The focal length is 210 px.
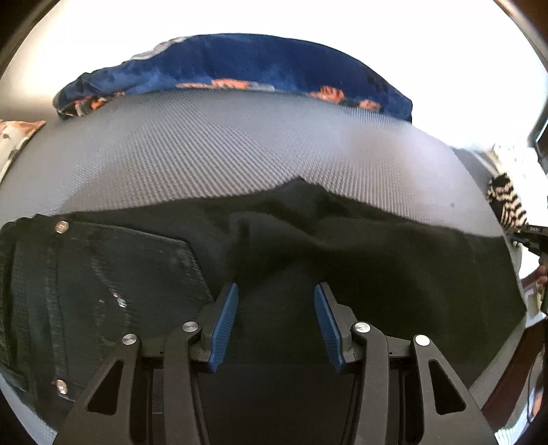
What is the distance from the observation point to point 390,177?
0.27 meters

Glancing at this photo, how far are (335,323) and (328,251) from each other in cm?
9.1

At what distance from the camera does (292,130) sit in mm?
274

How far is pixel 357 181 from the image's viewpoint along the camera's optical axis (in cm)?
24.3

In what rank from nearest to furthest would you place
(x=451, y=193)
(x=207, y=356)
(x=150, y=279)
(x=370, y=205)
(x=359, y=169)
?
(x=207, y=356)
(x=150, y=279)
(x=370, y=205)
(x=359, y=169)
(x=451, y=193)

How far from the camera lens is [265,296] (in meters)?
0.15

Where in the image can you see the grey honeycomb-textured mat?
(239,154)

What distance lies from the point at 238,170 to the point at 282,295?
137 millimetres

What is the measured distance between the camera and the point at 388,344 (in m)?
0.07

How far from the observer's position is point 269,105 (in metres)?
0.30

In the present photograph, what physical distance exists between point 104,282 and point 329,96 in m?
0.44

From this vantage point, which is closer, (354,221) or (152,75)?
(354,221)

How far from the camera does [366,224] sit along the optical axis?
189 millimetres

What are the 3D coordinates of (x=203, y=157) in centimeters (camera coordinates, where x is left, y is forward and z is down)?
(7.9, 21.9, -8.2)

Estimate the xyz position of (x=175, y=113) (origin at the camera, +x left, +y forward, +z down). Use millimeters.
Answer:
(149, 260, -178)

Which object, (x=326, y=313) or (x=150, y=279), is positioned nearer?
(x=326, y=313)

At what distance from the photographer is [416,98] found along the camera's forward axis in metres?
0.40

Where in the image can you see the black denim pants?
(376, 261)
